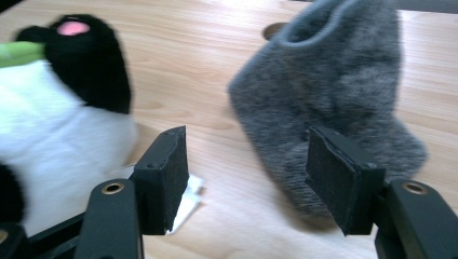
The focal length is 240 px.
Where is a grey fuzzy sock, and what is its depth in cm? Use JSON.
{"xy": [336, 97], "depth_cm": 14.7}
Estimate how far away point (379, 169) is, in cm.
6.7
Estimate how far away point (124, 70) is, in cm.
18.2
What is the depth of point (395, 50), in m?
0.135
